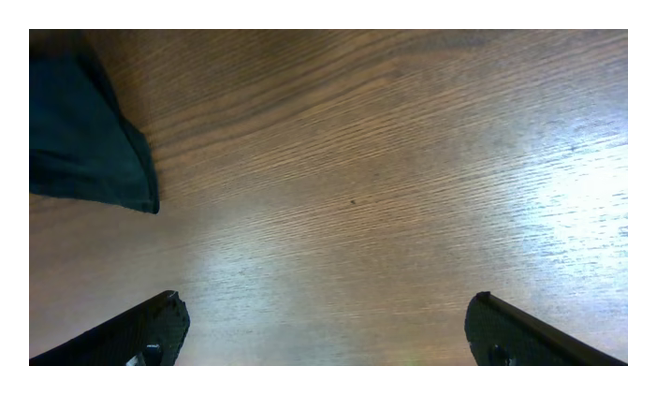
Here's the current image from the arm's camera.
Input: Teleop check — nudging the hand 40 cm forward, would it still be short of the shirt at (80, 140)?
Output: no
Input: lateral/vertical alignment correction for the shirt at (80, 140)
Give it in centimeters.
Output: left 19.8 cm, then up 1.1 cm
